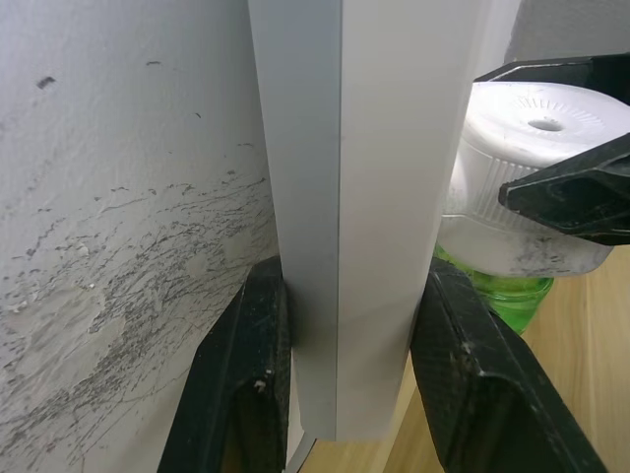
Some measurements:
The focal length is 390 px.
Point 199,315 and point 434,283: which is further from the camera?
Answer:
point 199,315
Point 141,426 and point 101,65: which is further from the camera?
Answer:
point 141,426
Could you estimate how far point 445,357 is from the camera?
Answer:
roughly 6.6 centimetres
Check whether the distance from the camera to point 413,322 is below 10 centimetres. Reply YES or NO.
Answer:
YES
